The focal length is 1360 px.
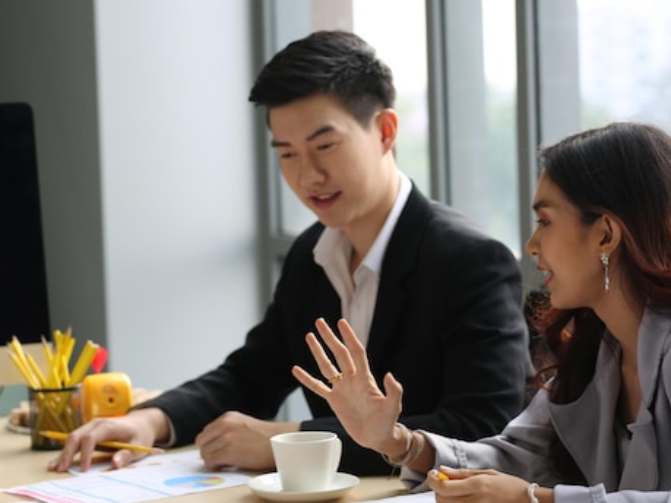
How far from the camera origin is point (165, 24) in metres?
4.01

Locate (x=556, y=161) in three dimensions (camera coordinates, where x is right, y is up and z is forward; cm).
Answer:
(31, 12, 189)

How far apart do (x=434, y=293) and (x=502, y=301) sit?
0.12m

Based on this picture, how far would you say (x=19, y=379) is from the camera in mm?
2584

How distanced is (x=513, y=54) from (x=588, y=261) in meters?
1.41

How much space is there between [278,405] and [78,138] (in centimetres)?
164

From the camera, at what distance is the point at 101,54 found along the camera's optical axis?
3.92 metres

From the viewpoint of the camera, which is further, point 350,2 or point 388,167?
point 350,2

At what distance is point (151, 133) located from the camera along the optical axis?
401 centimetres

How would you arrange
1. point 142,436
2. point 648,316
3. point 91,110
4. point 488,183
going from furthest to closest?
point 91,110
point 488,183
point 142,436
point 648,316

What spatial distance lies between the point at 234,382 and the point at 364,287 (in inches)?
13.4

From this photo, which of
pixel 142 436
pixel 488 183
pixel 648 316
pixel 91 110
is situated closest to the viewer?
pixel 648 316

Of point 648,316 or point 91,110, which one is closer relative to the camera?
point 648,316

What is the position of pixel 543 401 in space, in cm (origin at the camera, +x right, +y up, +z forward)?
(31, -22, 203)

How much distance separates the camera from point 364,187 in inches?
96.8

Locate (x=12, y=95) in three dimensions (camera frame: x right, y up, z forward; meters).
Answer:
(-1.07, 0.52, 4.48)

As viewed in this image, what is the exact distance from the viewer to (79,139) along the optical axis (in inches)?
159

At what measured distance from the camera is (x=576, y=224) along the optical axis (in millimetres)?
1866

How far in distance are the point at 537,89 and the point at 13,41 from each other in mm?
2058

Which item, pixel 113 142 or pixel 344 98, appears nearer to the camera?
pixel 344 98

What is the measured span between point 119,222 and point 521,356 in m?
1.99

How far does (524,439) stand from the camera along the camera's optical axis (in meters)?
2.01

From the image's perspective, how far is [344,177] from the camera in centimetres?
245
